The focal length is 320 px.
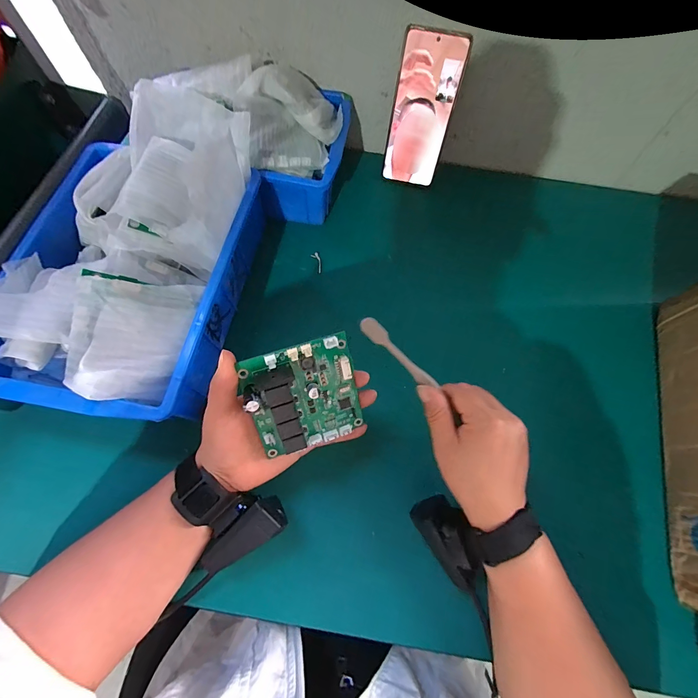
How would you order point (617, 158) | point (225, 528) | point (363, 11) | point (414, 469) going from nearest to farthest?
1. point (225, 528)
2. point (414, 469)
3. point (363, 11)
4. point (617, 158)

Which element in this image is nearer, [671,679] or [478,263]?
[671,679]

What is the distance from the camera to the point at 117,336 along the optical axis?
0.850 feet

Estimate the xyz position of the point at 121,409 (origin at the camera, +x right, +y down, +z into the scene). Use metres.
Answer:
(-0.187, 0.049, 0.261)

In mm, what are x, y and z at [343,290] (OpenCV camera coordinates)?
(-7, -75, 411)

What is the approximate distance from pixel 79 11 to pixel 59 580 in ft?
2.033

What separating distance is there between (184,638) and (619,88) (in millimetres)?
853

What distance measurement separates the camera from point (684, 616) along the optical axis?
0.291 meters

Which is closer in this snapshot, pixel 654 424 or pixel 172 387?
pixel 172 387

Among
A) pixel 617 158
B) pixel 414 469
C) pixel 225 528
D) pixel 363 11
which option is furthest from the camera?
pixel 617 158

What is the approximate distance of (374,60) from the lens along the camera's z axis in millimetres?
402

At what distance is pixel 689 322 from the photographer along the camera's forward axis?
0.353 meters

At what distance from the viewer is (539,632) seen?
0.741 ft

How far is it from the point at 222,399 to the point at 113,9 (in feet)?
1.651

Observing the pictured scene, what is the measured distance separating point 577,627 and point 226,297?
411 millimetres

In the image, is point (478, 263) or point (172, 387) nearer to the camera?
point (172, 387)

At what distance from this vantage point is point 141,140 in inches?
12.48

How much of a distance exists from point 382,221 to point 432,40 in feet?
0.639

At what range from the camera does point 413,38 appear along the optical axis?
0.358 meters

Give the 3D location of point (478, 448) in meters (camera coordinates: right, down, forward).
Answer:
(0.100, 0.076, 0.245)

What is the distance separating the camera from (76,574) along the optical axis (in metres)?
0.235

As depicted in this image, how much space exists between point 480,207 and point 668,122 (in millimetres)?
240

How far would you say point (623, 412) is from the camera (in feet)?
1.180
